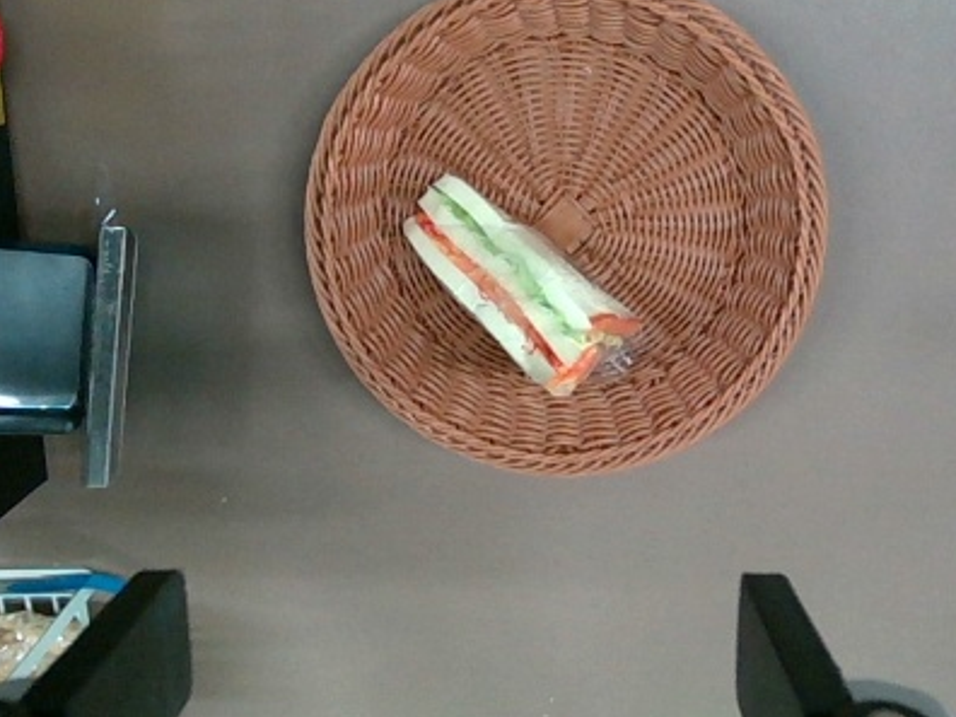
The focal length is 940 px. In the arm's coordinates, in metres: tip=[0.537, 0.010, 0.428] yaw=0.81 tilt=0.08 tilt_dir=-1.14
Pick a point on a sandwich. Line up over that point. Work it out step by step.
Sandwich: pixel (527, 288)
Spot straight below the gripper: (536, 209)
Offset right in the picture ≈ -0.003 m
Offset up in the picture ≈ -0.029 m
Picture right, in the arm's axes = (cos(yaw), sin(yaw)) = (cos(0.81), sin(0.81)) = (0.689, 0.724)
Picture up, in the arm's axes = (-sin(yaw), cos(yaw)) = (-0.724, 0.689)
Move = offset right × picture right + offset up × picture up = -0.003 × (0.689, 0.724) + (-0.029) × (-0.724, 0.689) = (0.019, -0.022) m
Goal = tip + move = (0.537, 0.010) + (0.019, -0.022) = (0.556, -0.012) m
Length of the move = √(0.019² + (-0.022)²) = 0.029 m
Already lined up (within 0.02 m)? 0.029 ≥ 0.02, so no
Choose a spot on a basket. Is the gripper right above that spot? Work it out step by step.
Basket: pixel (727, 105)
Spot straight below the gripper: (536, 209)
Offset right in the picture ≈ 0.111 m
Offset up in the picture ≈ 0.062 m
Picture right, in the arm's axes = (cos(yaw), sin(yaw)) = (cos(0.81), sin(0.81)) = (0.689, 0.724)
Picture up, in the arm's axes = (-sin(yaw), cos(yaw)) = (-0.724, 0.689)
Move = offset right × picture right + offset up × picture up = 0.111 × (0.689, 0.724) + 0.062 × (-0.724, 0.689) = (0.032, 0.123) m
Goal = tip + move = (0.537, 0.010) + (0.032, 0.123) = (0.569, 0.133) m
Length of the move = √(0.032² + 0.123²) = 0.127 m
Lined up (within 0.02 m)? 0.127 ≥ 0.02, so no
